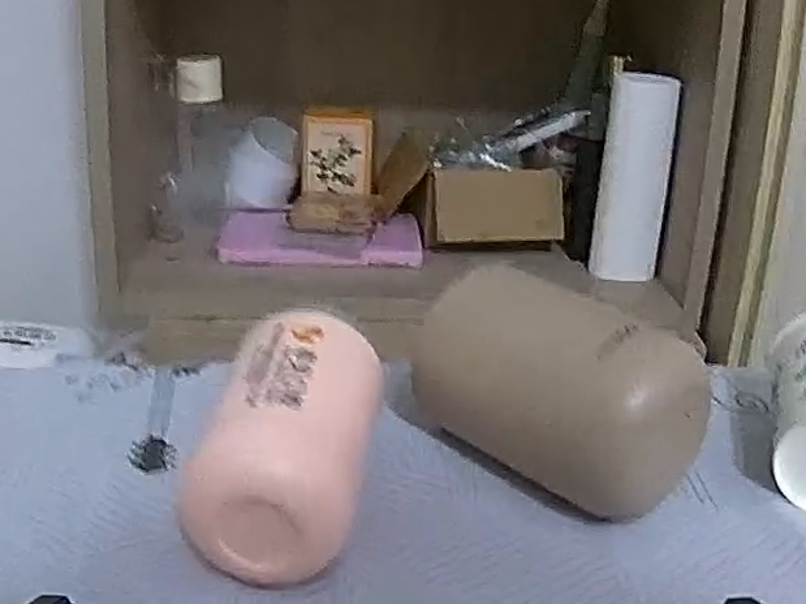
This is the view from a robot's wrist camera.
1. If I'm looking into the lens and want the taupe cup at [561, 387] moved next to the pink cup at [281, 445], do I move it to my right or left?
Right
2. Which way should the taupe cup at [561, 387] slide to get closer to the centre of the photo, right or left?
Left
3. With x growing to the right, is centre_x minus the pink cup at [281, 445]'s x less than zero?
No
